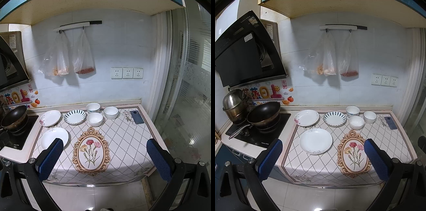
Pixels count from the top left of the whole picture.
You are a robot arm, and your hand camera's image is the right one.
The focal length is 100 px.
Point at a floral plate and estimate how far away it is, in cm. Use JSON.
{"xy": [306, 117], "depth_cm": 83.4}
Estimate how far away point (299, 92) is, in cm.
83.7
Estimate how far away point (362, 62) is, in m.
0.634
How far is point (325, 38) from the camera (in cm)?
53.3
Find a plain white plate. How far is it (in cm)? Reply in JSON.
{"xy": [315, 140], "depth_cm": 62.8}
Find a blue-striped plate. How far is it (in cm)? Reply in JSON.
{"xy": [335, 118], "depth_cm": 80.4}
